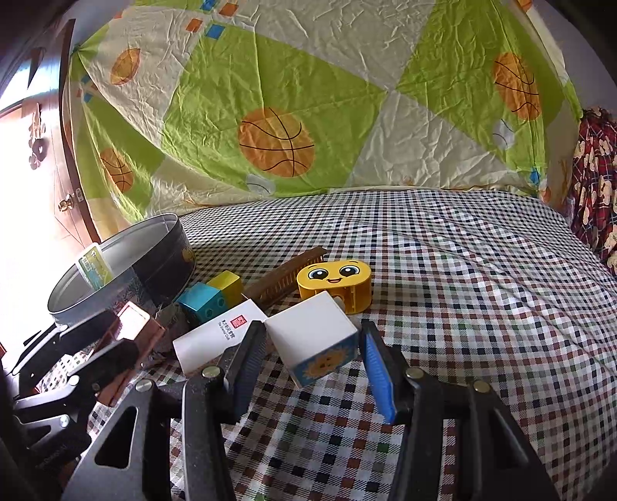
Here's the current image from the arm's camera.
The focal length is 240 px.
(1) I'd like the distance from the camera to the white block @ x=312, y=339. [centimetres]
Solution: 10.6 cm
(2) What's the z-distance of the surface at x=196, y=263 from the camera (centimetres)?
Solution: 31.2 cm
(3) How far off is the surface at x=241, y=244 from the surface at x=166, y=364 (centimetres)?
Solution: 21.7 cm
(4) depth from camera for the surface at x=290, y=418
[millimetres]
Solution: 122 mm
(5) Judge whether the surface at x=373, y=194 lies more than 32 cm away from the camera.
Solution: yes
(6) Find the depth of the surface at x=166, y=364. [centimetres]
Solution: 16.6 cm
